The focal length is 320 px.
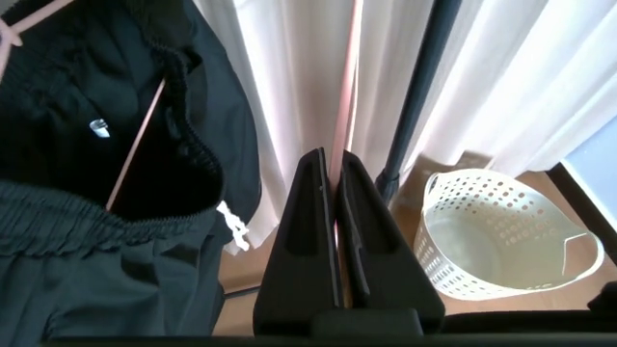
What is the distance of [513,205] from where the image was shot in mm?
1053

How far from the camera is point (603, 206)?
116.8 centimetres

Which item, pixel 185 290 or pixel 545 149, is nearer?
pixel 185 290

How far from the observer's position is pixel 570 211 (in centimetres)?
127.3

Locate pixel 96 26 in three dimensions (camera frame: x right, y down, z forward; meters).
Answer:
(-0.173, -0.122, 0.261)

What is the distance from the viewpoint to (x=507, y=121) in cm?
95.2

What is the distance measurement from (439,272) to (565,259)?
334mm

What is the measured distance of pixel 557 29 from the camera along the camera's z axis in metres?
0.67

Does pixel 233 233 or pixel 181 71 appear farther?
pixel 233 233

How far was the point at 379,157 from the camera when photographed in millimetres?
968

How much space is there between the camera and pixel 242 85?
534mm

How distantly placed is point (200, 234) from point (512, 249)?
44.95 inches

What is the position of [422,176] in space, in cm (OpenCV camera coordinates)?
(40.3, 1.2, 109.3)

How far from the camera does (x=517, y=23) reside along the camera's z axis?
1.976 ft

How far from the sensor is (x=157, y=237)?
0.872 ft

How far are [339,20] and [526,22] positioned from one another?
37.5 cm

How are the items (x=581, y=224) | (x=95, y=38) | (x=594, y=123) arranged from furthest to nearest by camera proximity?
1. (x=581, y=224)
2. (x=594, y=123)
3. (x=95, y=38)

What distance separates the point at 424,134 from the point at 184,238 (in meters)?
0.74

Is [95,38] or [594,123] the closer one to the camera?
[95,38]

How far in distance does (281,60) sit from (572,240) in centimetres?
94.5

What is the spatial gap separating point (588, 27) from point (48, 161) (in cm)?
95.0

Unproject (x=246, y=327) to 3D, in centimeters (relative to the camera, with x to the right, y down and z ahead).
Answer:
(-20.0, 51.6, 105.7)

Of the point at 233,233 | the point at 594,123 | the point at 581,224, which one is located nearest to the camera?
the point at 233,233
